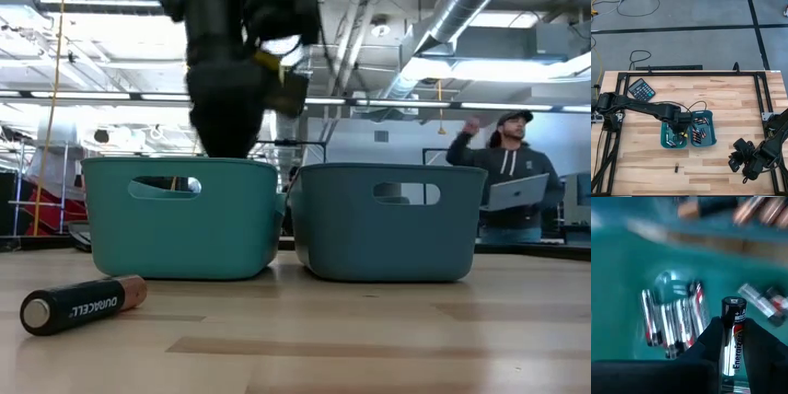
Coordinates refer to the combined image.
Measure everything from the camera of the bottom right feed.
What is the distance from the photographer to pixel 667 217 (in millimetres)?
147

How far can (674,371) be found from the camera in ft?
0.116

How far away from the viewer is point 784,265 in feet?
0.482

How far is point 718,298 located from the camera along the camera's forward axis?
0.156m

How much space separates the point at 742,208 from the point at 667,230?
0.065m

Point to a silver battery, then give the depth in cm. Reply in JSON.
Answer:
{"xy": [731, 333], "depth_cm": 9.5}

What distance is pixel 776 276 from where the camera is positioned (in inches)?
5.82

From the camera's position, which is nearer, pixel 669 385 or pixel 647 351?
pixel 669 385

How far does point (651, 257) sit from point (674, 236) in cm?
2.7

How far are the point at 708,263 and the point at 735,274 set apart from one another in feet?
0.081

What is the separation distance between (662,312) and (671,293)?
1.8 cm

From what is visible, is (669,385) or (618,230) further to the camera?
(618,230)

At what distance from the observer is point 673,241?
0.159 meters

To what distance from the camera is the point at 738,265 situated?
0.491 feet

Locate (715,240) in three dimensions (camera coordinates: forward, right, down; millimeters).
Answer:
(151, 22, -47)

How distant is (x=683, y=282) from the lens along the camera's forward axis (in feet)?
0.515

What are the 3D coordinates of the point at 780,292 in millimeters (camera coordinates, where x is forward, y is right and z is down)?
(143, 78, -3)

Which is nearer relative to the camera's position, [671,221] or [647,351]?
[671,221]
